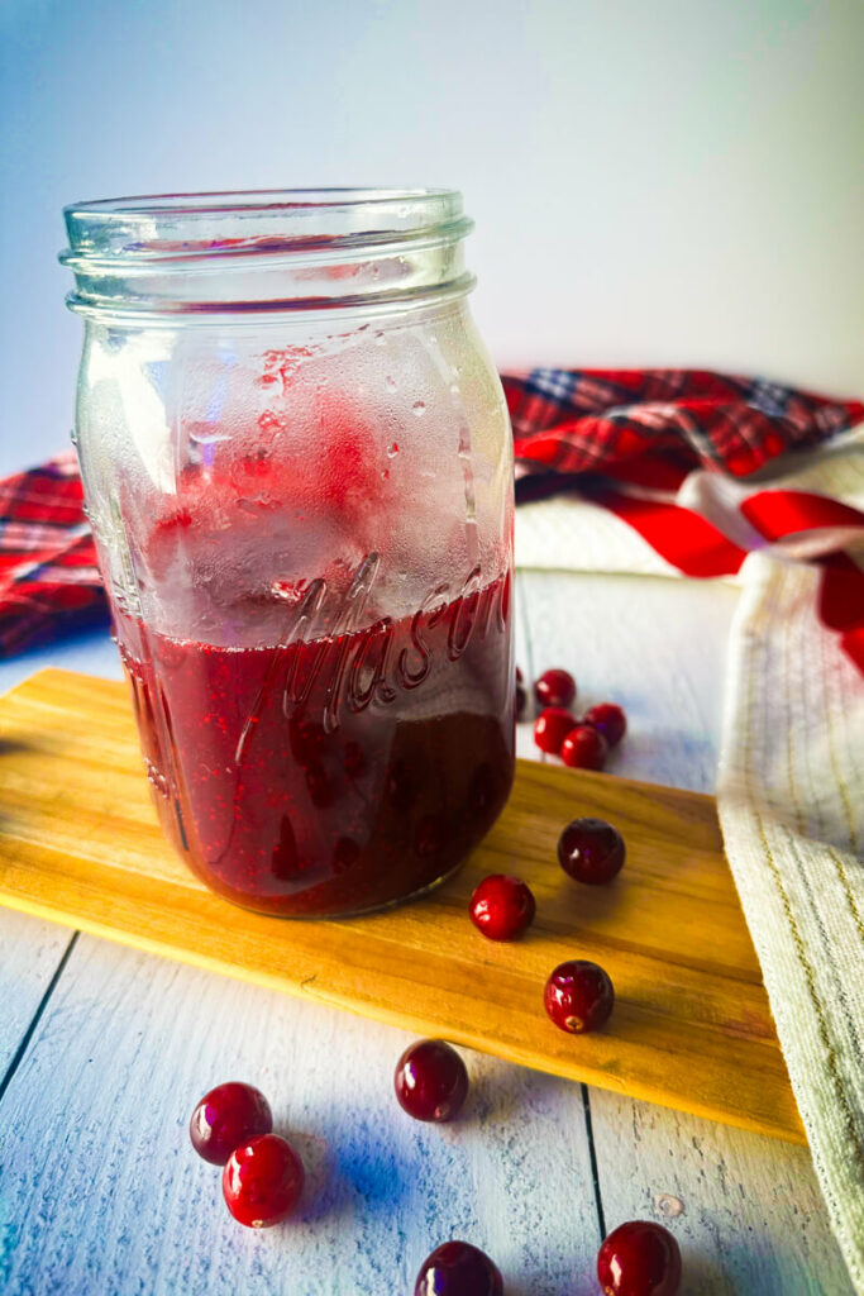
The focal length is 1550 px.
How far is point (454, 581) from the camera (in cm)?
34.7
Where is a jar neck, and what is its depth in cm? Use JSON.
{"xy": [266, 252], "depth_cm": 31.2}
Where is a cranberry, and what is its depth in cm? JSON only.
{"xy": [262, 1181], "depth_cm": 31.6}
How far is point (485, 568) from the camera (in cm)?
35.5
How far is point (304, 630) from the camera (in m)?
0.332
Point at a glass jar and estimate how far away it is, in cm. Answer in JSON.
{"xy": [300, 532], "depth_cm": 34.5}
